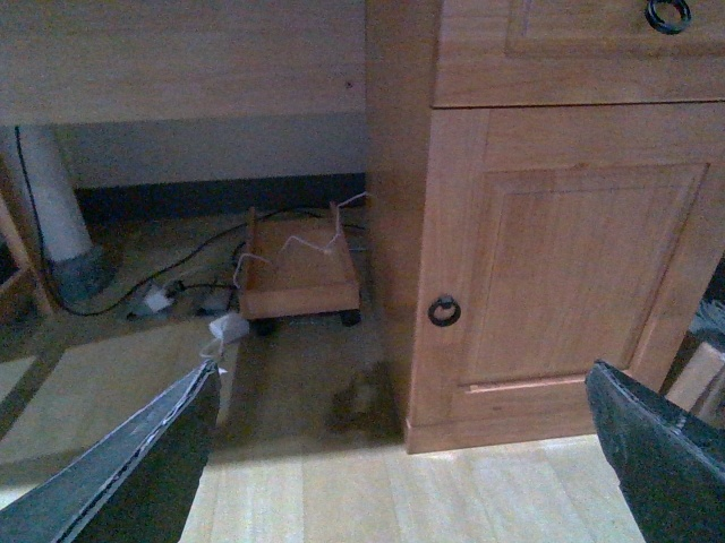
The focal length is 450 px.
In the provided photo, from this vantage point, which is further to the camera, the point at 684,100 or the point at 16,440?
the point at 16,440

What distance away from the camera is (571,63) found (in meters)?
0.419

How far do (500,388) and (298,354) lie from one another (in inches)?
17.13

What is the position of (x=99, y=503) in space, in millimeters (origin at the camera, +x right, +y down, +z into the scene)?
(-37, 32, 63)

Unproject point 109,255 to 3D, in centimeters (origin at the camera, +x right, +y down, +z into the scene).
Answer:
(-76.8, -6.6, 135.6)

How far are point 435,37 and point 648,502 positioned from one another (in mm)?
405

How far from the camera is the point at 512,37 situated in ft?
1.317

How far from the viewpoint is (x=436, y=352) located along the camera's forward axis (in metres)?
0.603

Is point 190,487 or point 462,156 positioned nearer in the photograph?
point 190,487

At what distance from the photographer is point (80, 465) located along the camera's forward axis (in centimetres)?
6.9

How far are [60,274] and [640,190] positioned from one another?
4.122ft

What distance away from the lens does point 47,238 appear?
1.094 metres

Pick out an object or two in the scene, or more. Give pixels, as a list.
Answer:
- ring handle (444, 311)

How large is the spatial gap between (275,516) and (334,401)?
0.759ft

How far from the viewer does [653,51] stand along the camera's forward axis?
1.380 ft

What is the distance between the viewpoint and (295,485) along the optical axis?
0.682m

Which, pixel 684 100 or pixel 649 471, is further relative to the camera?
pixel 684 100

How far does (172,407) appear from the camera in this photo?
0.268ft
